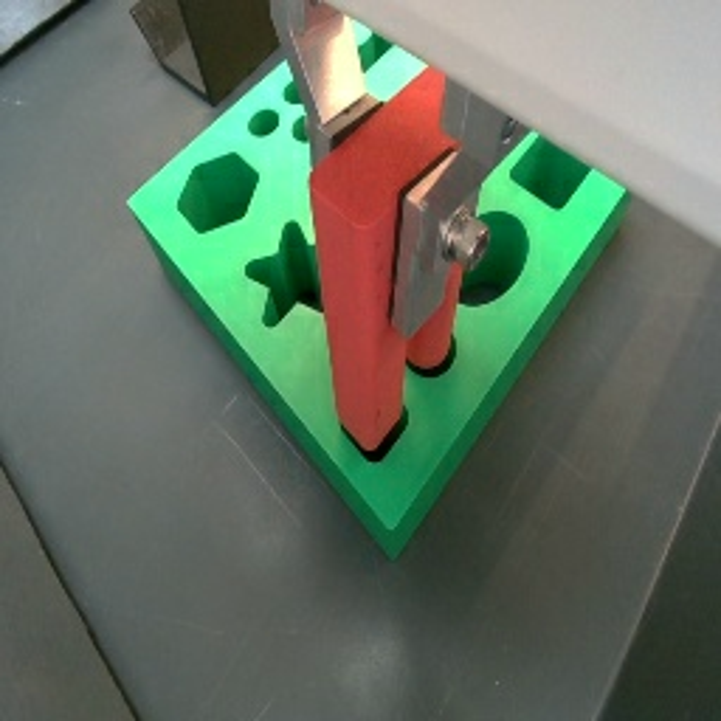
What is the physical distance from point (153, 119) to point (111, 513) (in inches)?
10.73

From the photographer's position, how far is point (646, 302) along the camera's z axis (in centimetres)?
27.5

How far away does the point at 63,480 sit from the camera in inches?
10.53

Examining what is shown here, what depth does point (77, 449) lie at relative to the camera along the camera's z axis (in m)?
0.275

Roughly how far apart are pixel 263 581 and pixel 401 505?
0.296 ft

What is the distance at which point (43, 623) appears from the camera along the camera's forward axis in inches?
8.54

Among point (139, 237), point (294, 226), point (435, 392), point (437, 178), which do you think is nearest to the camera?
point (437, 178)

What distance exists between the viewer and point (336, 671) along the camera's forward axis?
214mm

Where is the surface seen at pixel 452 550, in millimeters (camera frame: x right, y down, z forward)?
(52, 74, 231)

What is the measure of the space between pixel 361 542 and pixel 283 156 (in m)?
0.186

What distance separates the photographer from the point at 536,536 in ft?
0.751

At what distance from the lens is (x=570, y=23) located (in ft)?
0.207

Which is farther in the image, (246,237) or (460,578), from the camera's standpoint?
(246,237)

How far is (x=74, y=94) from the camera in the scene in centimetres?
42.3

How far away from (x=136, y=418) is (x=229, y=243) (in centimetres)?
10.4

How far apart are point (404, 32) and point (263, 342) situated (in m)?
0.165

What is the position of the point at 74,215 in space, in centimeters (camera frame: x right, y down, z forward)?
(-22.7, -9.1, 35.7)

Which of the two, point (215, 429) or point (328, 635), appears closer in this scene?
point (328, 635)

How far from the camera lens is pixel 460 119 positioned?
0.320 ft

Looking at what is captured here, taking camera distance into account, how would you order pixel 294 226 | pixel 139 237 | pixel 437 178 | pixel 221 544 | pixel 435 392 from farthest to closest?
pixel 139 237 > pixel 294 226 > pixel 221 544 > pixel 435 392 > pixel 437 178

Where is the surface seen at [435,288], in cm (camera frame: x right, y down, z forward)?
(2.6, -1.8, 13.9)

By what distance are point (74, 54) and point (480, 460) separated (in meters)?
0.496

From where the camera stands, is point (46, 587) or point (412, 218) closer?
point (412, 218)
